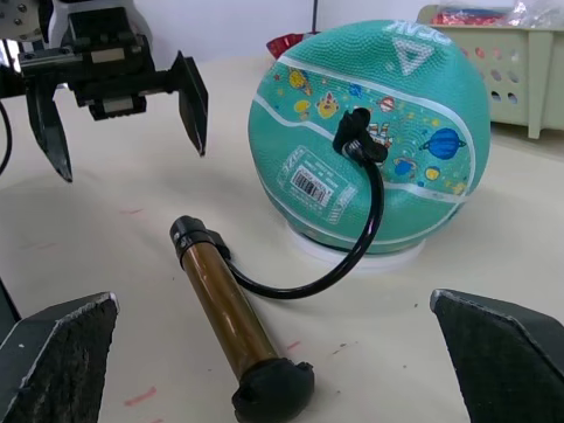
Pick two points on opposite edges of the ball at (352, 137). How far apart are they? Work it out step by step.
Real span ≈ 16.7 cm
Opposite edges: (249, 137), (489, 137)
Span in pixels = 489 − 249 = 240 px
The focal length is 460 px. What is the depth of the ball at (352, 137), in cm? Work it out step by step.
Distance = focal length × real span ÷ span in pixels = 460 × 16.7 ÷ 240 = 32.0 cm
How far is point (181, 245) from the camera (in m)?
0.341
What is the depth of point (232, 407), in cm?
25.2
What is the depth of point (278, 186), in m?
0.336
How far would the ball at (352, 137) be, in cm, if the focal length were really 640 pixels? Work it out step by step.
Distance = focal length × real span ÷ span in pixels = 640 × 16.7 ÷ 240 = 44.5 cm
